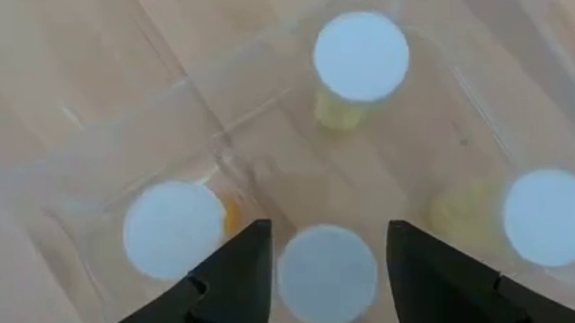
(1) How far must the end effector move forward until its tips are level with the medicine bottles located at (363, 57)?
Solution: ~2.4 centimetres
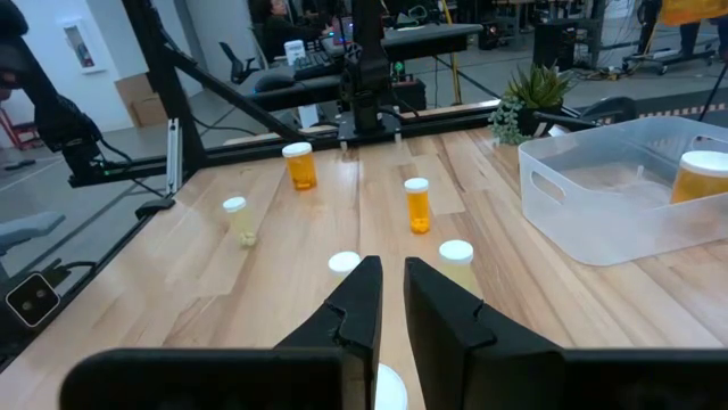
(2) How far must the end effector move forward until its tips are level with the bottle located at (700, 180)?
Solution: ~22.6 centimetres
